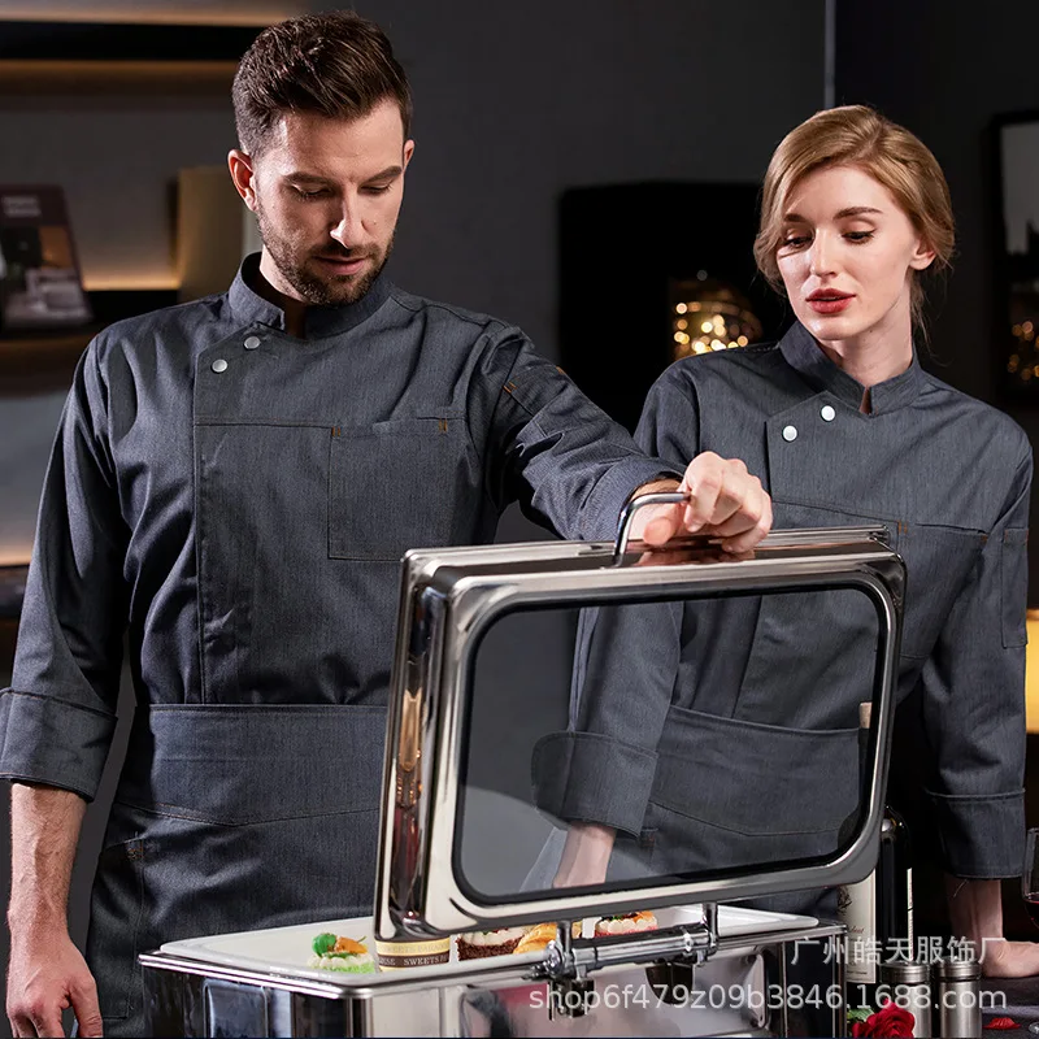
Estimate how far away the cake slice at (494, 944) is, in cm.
228.4
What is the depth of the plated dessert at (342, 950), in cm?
224.4
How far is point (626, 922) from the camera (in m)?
2.273
